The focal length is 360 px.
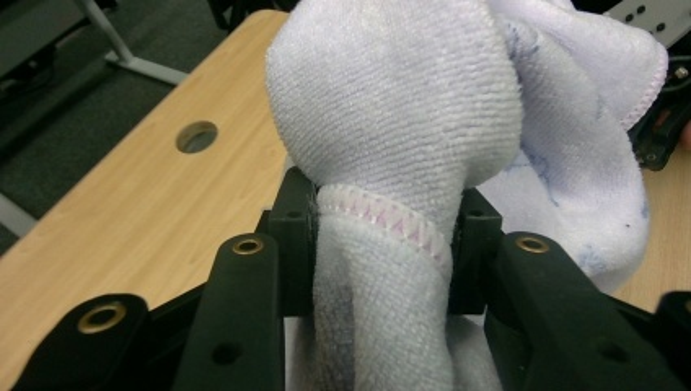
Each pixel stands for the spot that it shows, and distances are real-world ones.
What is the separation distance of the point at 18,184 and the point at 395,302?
1704 millimetres

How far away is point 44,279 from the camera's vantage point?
1.075ft

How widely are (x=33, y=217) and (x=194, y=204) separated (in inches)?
48.22

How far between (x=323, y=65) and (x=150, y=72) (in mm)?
1744

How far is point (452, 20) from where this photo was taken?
74 mm

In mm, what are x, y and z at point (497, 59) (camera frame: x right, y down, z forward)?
(32, -28, 73)

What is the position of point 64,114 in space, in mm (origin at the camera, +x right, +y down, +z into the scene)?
(-1179, -340, 1469)

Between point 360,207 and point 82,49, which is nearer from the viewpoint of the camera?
point 360,207

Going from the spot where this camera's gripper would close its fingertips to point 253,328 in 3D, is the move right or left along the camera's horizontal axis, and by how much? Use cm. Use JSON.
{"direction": "left", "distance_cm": 2.4}

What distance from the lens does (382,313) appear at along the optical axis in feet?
0.230

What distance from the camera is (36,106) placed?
1518 mm

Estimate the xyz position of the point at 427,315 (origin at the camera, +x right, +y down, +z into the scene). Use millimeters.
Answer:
(16, 24, 71)

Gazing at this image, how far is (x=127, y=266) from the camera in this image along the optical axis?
32.5 centimetres

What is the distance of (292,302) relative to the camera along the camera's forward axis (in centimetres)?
8.4

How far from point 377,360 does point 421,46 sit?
66mm

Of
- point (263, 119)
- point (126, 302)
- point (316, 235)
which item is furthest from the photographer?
point (263, 119)

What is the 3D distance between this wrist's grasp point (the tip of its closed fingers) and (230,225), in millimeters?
256

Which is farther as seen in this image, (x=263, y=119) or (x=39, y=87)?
(x=39, y=87)

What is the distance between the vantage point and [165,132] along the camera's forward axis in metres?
0.417

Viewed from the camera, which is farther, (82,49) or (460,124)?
(82,49)

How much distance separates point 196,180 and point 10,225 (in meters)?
1.233

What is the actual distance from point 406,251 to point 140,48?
200.6 centimetres

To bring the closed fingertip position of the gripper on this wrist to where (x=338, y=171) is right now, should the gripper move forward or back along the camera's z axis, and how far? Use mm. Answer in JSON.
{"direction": "back", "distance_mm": 25}

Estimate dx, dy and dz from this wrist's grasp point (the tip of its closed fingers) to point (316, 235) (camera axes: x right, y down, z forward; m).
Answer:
(-0.017, 0.008, -0.026)

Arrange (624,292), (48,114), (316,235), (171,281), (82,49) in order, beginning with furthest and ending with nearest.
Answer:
(82,49) > (48,114) > (171,281) > (624,292) > (316,235)

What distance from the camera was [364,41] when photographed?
0.080m

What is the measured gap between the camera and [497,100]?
0.074 metres
